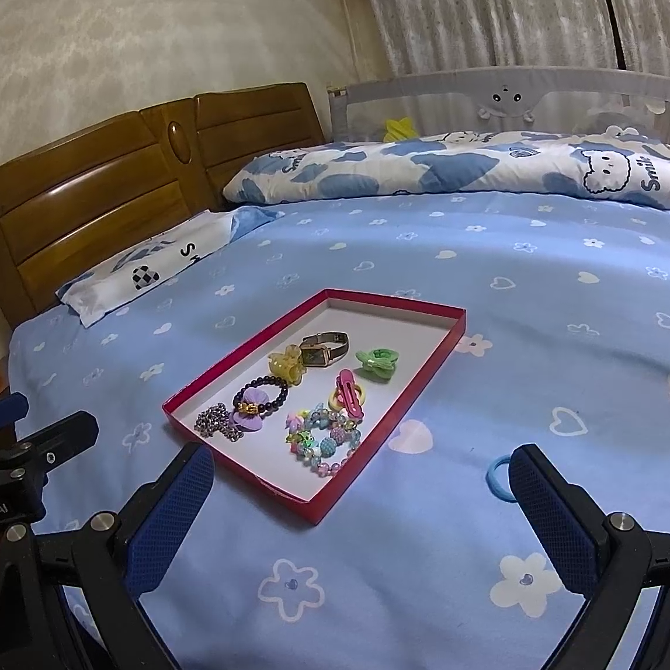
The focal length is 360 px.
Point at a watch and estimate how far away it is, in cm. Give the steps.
Pixel: (323, 349)
Edge pixels: (301, 353), (348, 346)
Apparent size = sqrt((348 - 301)**2 + (353 - 346)**2) = 48 px
Physical size ~ 5.5 cm
Distance from the camera = focal length * physical size / apparent size = 360 * 5.5 / 48 = 41.2 cm
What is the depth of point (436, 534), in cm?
21.2
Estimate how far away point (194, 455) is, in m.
0.10
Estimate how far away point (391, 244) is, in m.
0.70
